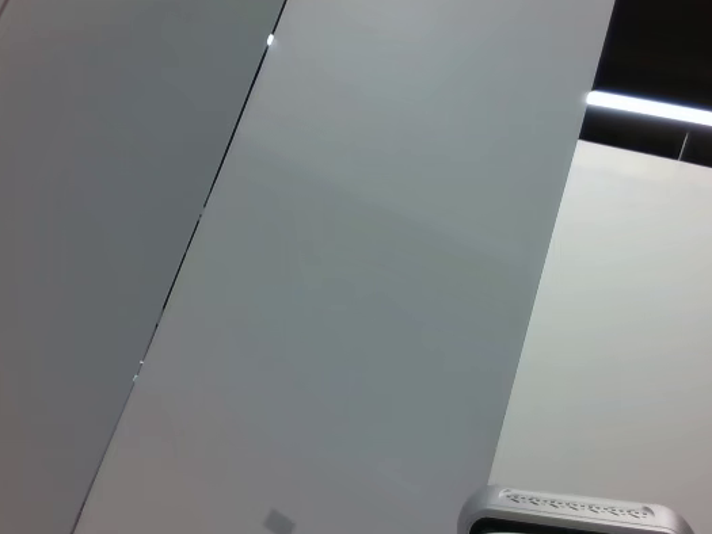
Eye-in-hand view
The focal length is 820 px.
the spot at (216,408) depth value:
0.887 m
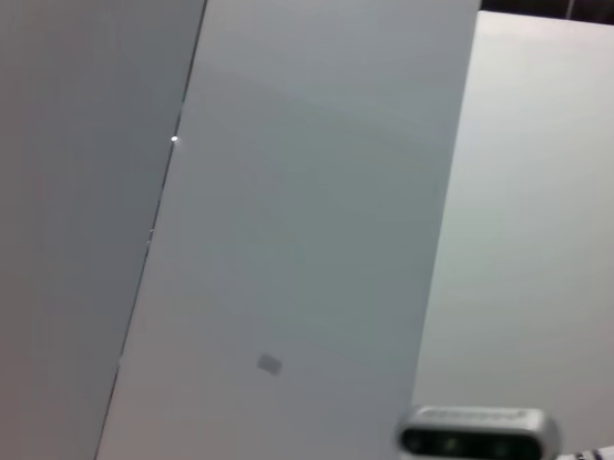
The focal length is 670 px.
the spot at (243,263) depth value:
0.935 m
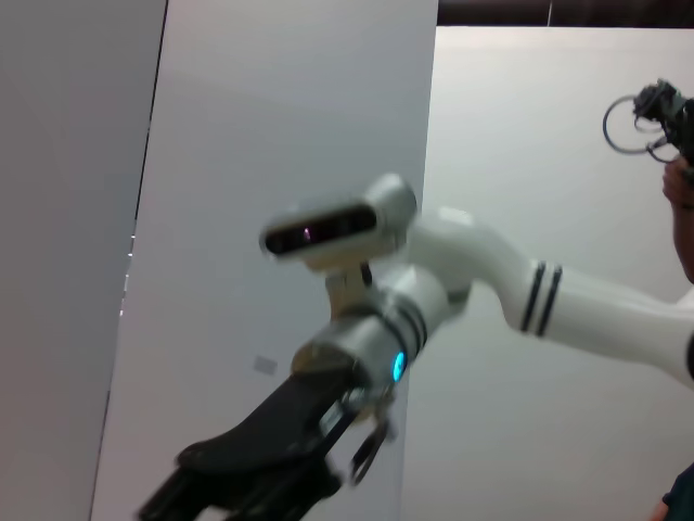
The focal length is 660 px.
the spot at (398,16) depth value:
0.967 m
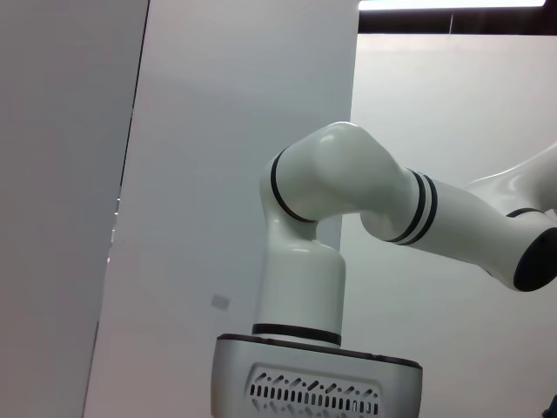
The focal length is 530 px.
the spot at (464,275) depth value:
2.557 m
